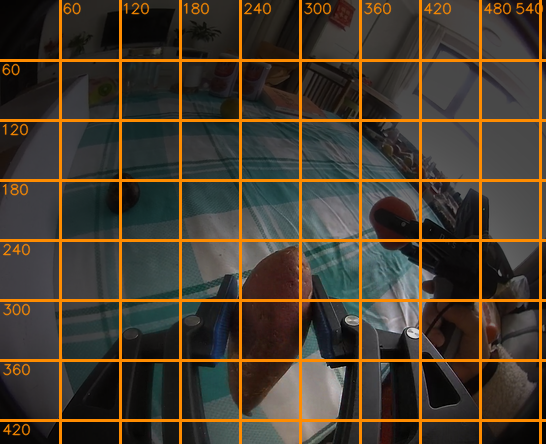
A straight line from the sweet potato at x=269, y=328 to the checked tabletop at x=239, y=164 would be 10.1 inches long.
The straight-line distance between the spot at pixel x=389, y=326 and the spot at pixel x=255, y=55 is 106.9 inches.
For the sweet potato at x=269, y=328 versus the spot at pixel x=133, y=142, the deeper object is the spot at pixel x=133, y=142.
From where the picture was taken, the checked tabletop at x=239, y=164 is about 11.8 inches away.
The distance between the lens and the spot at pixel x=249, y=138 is 14.5 inches.
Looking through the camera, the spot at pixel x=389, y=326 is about 8.4 inches away.
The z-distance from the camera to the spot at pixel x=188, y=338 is 2.6 inches.
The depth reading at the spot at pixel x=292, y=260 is 4.1 inches.
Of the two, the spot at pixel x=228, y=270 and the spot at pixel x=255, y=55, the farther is the spot at pixel x=255, y=55.
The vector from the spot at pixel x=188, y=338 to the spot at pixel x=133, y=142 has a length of 12.3 inches.
